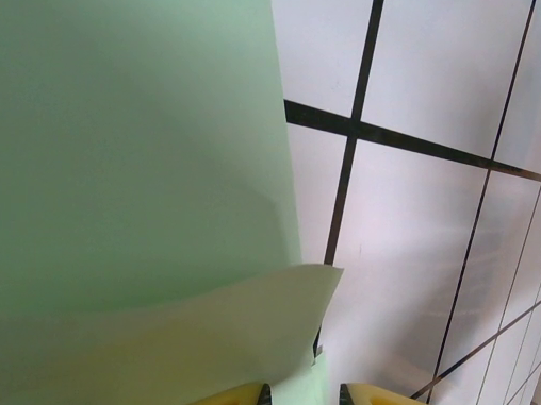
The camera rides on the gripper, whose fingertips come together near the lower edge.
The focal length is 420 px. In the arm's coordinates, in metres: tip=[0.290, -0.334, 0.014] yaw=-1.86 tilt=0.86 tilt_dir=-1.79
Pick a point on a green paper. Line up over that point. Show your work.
Green paper: pixel (126, 175)
Going straight down, the gripper lands at: (276, 383)
Error right in the image: about -0.028 m
Error up in the image: about 0.054 m
Image right, in the arm's axes = (cos(yaw), sin(yaw)) = (cos(-1.86), sin(-1.86)) = (-0.285, -0.958)
Image up, in the arm's axes = (-sin(yaw), cos(yaw)) = (0.958, -0.285)
Move = error right * image right + error up * image up = -0.028 * (-0.285, -0.958) + 0.054 * (0.958, -0.285) = (0.060, 0.011) m
Target = tip + move = (0.290, -0.334) + (0.060, 0.011) = (0.350, -0.323) m
Length of the move = sqrt(0.060^2 + 0.011^2) = 0.061 m
Already lined up (within 0.02 m)? 0.061 >= 0.02, so no
